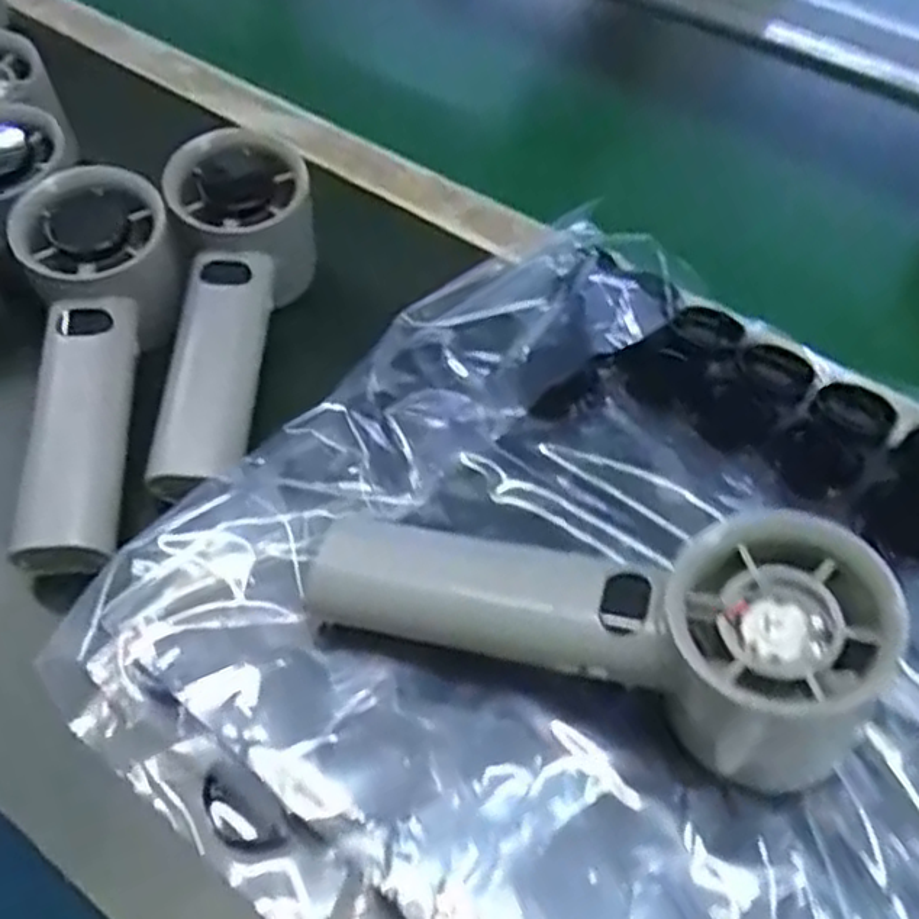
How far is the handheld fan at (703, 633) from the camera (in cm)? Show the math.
Edge pixels: (336, 521), (864, 727)
Real size ≈ 15.4 cm
Apparent size = sqrt((864 - 336)^2 + (727 - 521)^2) = 567 px
Focal length ≈ 930 px
Distance from the camera = focal length * real size / apparent size = 930 * 15.4 / 567 = 25.3 cm
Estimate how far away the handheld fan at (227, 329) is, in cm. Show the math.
Edge pixels: (244, 127), (224, 472)
Real size ≈ 14.1 cm
Apparent size = sqrt((244 - 224)^2 + (472 - 127)^2) = 346 px
Distance from the camera = focal length * real size / apparent size = 930 * 14.1 / 346 = 37.9 cm
